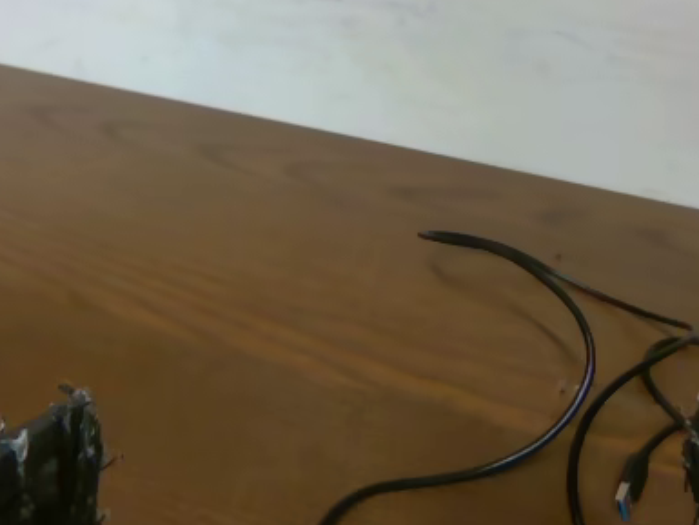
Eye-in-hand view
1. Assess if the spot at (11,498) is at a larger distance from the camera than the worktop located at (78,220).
Nope
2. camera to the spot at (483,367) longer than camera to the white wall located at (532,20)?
Nope
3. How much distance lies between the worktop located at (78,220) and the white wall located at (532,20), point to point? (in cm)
Around 41.5 centimetres.
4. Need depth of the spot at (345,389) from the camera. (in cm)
Somewhere near 32.8 centimetres.
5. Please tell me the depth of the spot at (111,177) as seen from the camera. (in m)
It's about 0.504 metres away.
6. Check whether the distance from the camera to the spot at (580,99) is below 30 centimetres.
Nope
